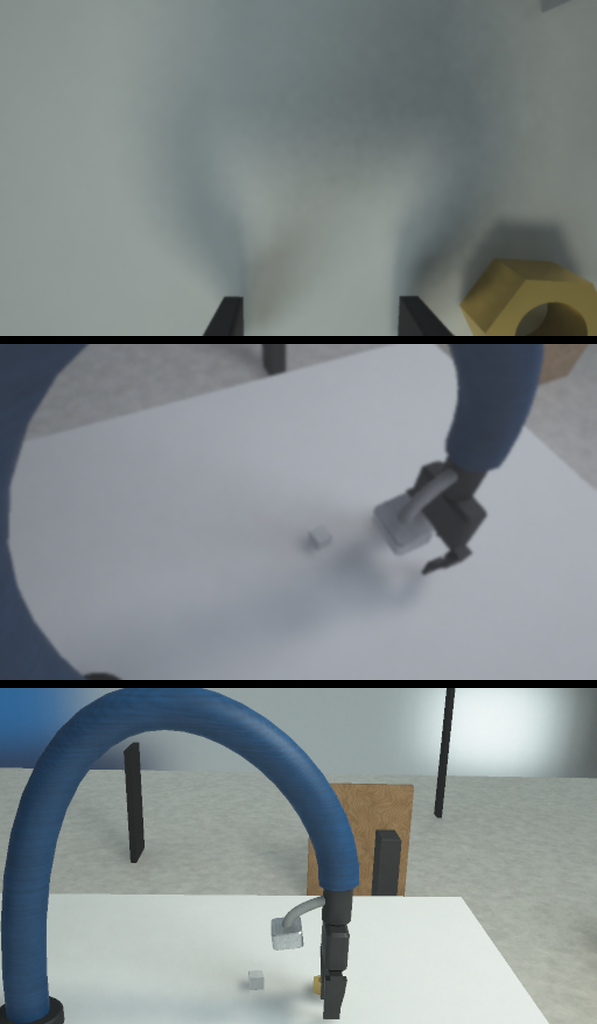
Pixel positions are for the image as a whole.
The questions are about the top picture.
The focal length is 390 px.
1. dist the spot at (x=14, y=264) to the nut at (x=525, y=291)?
roughly 15.0 cm
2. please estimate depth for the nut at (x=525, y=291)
roughly 10.6 cm
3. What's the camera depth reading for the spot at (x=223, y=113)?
roughly 11.5 cm
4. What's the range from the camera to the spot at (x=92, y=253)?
roughly 12.0 cm
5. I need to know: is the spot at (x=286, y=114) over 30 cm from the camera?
no
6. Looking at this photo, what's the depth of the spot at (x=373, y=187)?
roughly 11.9 cm
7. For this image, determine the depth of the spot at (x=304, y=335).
roughly 12.4 cm
